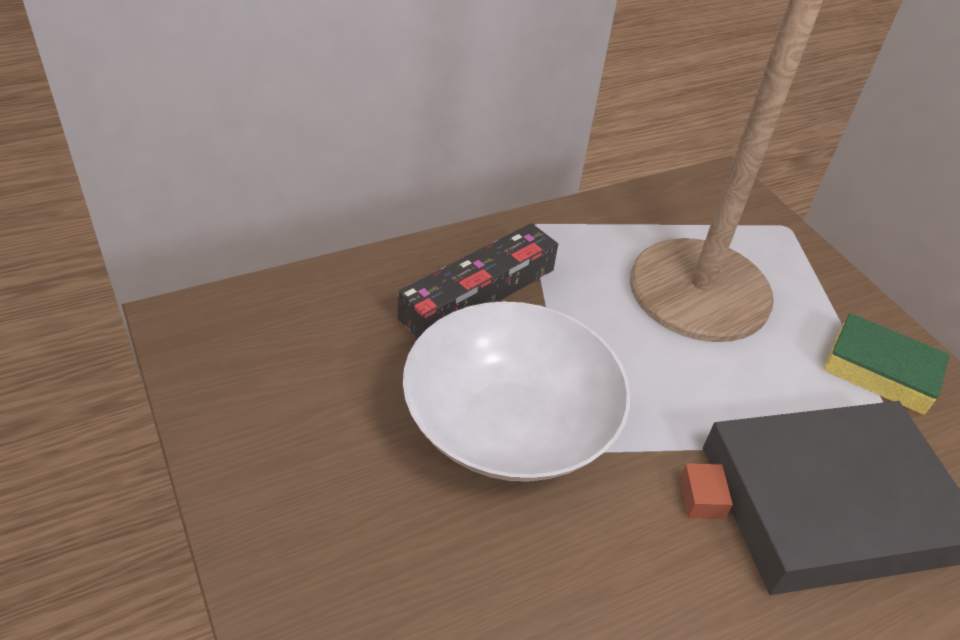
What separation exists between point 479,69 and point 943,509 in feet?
2.637

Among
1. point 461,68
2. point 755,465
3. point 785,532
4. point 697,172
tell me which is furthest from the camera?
point 461,68

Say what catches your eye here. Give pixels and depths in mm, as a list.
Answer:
- box (478, 278): 808 mm

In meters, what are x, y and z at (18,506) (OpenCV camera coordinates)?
(-0.736, 0.297, 1.360)

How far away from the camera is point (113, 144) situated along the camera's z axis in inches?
40.19

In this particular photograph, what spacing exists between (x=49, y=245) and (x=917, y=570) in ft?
5.607

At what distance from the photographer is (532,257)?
836 mm

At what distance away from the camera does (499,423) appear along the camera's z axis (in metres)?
0.733

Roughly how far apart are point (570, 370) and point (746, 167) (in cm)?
23.7

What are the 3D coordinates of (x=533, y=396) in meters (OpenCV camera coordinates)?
(0.047, 0.068, 0.757)

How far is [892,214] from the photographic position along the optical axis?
111.8 cm

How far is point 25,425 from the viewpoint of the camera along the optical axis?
1469mm

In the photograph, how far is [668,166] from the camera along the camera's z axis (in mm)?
2171

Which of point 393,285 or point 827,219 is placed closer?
point 393,285

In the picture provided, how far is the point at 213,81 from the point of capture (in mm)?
1023

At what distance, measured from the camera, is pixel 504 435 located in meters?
0.724

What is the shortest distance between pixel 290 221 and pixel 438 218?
24.2 centimetres

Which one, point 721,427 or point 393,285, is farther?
point 393,285
